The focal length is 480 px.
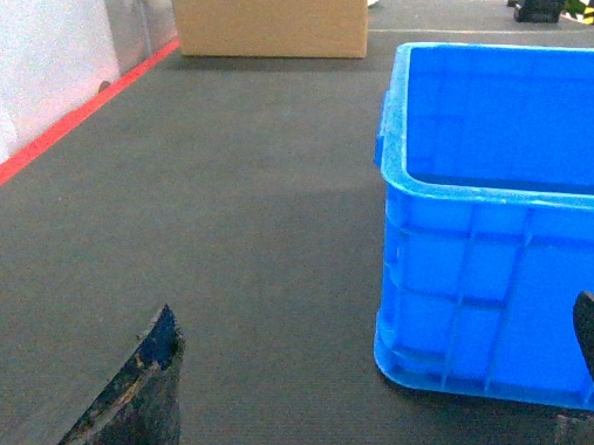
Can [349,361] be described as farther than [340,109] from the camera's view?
No

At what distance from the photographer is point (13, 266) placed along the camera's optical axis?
19.30 inches

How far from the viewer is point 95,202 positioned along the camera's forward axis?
0.59 m

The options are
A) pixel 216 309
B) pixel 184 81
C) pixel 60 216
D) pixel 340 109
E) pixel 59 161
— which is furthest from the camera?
pixel 184 81

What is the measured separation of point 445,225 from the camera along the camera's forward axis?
25.1 cm

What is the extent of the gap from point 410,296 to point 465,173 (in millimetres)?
330

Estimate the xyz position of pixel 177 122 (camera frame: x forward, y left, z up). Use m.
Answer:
(0.813, 0.200, 0.170)

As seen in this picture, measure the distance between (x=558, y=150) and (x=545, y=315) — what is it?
33.7 cm

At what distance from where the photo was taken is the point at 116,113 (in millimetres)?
869

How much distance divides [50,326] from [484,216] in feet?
1.19

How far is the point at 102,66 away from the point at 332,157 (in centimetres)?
63.5

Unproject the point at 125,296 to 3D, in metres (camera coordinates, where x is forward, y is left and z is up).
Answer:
(0.441, 0.153, -0.067)

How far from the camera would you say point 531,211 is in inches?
9.17

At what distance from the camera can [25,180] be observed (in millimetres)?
651

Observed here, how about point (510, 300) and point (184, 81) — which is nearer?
point (510, 300)

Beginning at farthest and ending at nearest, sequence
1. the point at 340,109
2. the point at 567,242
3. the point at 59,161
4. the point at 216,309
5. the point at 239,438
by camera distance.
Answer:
1. the point at 340,109
2. the point at 59,161
3. the point at 216,309
4. the point at 239,438
5. the point at 567,242

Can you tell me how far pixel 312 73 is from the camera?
1032 mm

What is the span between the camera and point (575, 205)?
0.718ft

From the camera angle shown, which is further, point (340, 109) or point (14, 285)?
point (340, 109)

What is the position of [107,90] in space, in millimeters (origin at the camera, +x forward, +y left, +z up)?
(1008, 393, 276)

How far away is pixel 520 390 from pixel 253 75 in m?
0.88

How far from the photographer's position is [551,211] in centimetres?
23.1

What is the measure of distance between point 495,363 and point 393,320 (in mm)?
72
